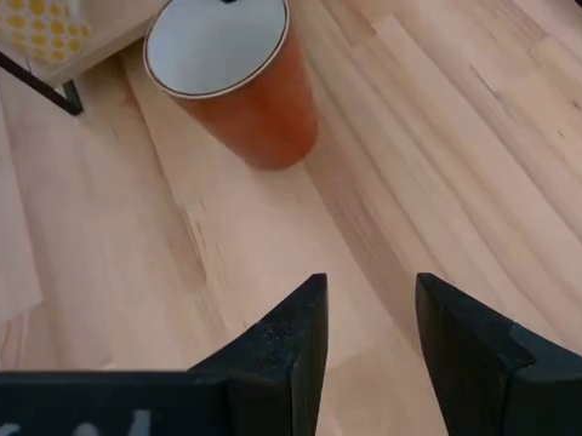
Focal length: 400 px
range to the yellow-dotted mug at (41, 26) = 12.5 inches
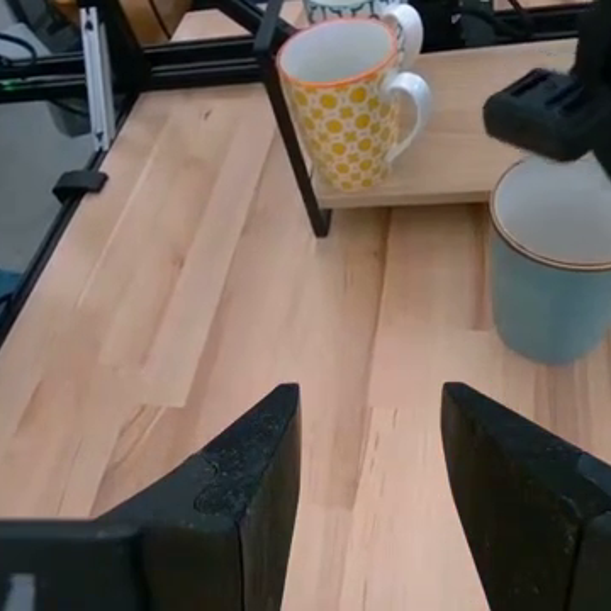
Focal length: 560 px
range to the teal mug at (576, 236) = 11.8 inches
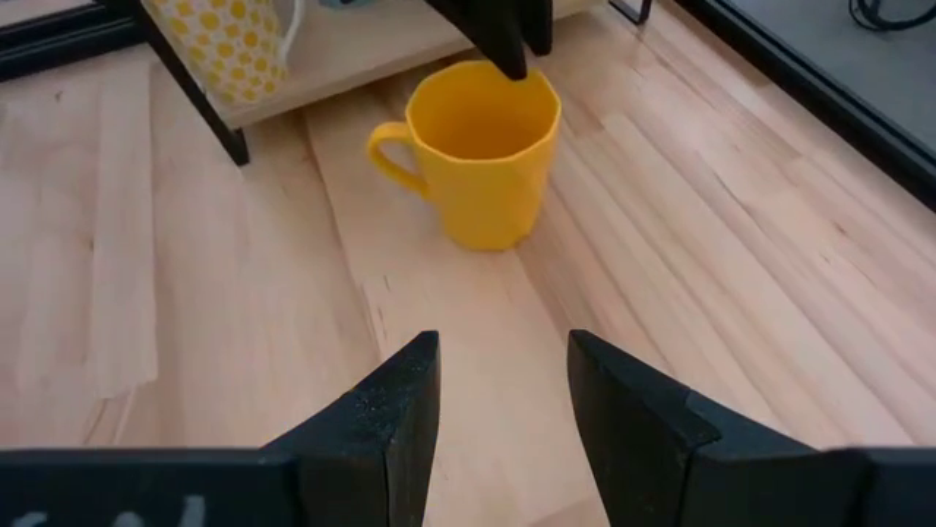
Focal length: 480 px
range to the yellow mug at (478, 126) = 12.5 inches
